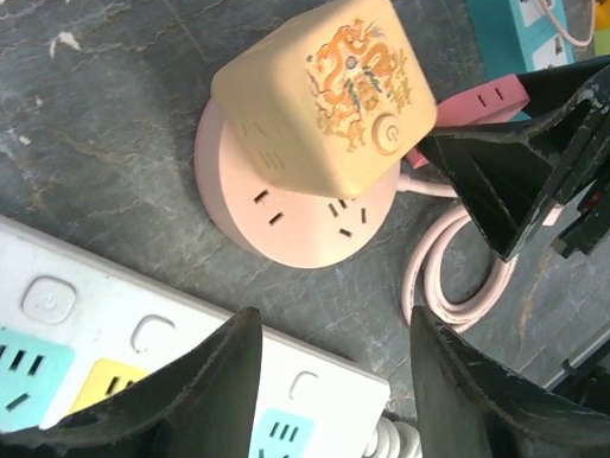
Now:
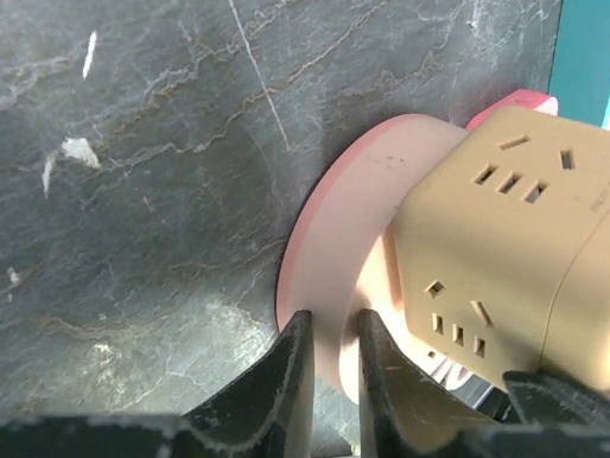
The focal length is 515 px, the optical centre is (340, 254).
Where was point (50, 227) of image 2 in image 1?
[56, 77]
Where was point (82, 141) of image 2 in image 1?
[69, 34]
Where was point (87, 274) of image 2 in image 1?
[78, 111]
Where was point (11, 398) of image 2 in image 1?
[40, 175]
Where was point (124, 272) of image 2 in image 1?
[101, 115]
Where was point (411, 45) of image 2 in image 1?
[294, 1]
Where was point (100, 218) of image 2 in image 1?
[83, 79]
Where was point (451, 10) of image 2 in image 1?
out of view
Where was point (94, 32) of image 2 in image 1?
out of view
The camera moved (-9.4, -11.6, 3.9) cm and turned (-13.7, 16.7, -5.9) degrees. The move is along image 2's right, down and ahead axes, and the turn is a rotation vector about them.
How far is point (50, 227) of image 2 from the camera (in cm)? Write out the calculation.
Match in image 1: (56, 77)
Lens distortion: small
With the camera's turn undone = (56, 77) rotated by (13.7, -16.7, 5.9) degrees = (-219, -205)
Shift in y = -205 - 227 = -432 px
Pixels from centre = -205 - 254 = -459 px
Depth = (focal length * move down - pixels from centre * move ahead) / shift = (515 * (-11.6) - (-459) * 3.9) / (-432) = (-5974 - (-1790.1)) / (-432) = -4183.9 / (-432) = 9.7 cm
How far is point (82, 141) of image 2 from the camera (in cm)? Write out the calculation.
Match in image 1: (69, 34)
Lens distortion: small
With the camera's turn undone = (69, 34) rotated by (13.7, -16.7, 5.9) degrees = (-202, -272)
Shift in y = -272 - 141 = -413 px
Pixels from centre = -272 - 254 = -526 px
Depth = (focal length * move down - pixels from centre * move ahead) / shift = (515 * (-11.6) - (-526) * 3.9) / (-413) = (-5974 - (-2051.4)) / (-413) = -3922.6 / (-413) = 9.5 cm
